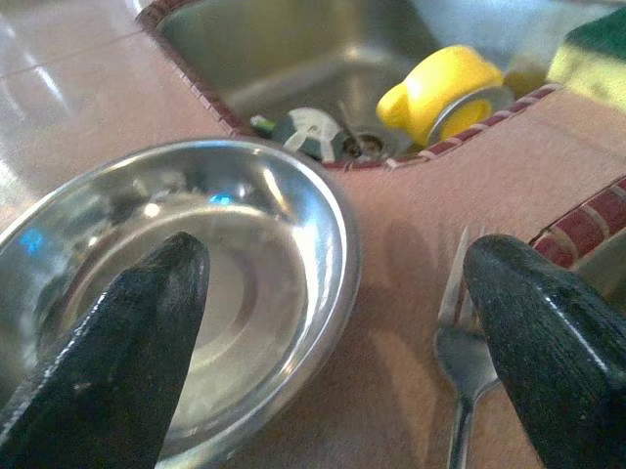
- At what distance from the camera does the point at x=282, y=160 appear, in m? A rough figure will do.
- 0.17 m
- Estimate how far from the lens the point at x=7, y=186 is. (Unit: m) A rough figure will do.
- 0.23 m
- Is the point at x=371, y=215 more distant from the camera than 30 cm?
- nope
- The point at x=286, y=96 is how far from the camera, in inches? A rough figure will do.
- 22 in
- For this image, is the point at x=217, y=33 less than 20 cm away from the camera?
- nope
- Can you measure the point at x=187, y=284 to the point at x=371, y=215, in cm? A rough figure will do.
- 11 cm
